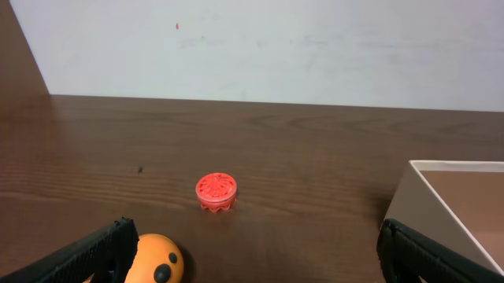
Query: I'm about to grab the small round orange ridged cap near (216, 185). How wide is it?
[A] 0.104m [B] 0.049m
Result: B
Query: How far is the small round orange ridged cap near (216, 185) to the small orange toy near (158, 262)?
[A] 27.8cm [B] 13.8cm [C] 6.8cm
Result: B
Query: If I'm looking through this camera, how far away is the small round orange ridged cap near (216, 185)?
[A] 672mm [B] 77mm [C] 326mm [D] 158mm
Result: C
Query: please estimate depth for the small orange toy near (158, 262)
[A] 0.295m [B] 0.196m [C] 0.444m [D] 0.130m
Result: B
